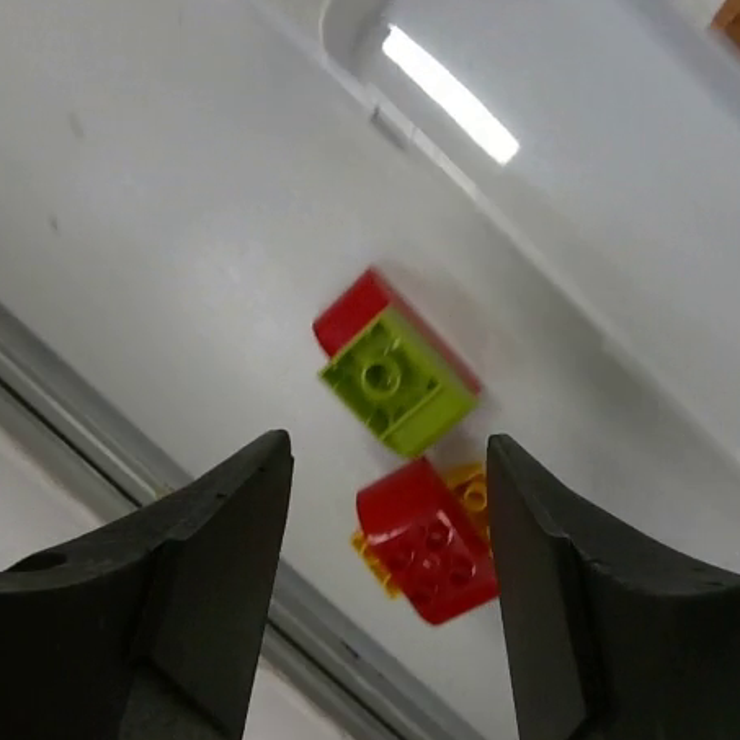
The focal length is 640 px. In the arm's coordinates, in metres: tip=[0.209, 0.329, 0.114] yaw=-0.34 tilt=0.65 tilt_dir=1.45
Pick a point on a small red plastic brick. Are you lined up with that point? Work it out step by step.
Small red plastic brick: at (417, 528)
Going straight down, the gripper lands at: (427, 374)
Error right in the picture ≈ -0.003 m
Error up in the picture ≈ -0.056 m
Picture right, in the arm's axes = (cos(yaw), sin(yaw)) = (cos(-0.34), sin(-0.34)) = (0.943, -0.333)
Picture up, in the arm's axes = (-sin(yaw), cos(yaw)) = (0.333, 0.943)
Move = error right * picture right + error up * picture up = -0.003 * (0.943, -0.333) + (-0.056) * (0.333, 0.943) = (-0.021, -0.052) m
New position = tip + move = (0.209, 0.329) + (-0.021, -0.052) = (0.188, 0.277) m
Distance to move = sqrt((-0.021)^2 + (-0.052)^2) = 0.056 m
Lined up (within 0.02 m)? 0.056 >= 0.02, so no
